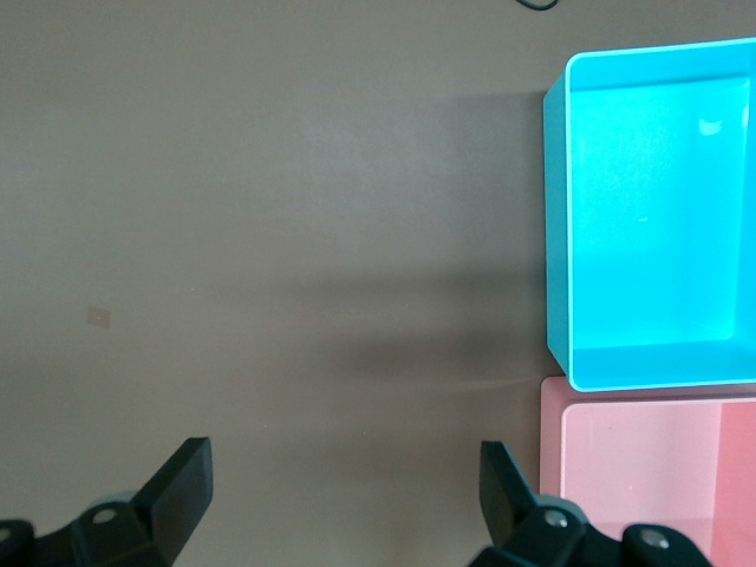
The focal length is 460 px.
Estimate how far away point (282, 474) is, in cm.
59.5
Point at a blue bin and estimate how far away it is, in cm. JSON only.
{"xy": [650, 132], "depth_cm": 50.6}
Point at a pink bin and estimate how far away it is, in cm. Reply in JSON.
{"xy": [636, 455], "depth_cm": 56.6}
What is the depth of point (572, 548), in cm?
9.5
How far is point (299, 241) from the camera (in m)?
0.543
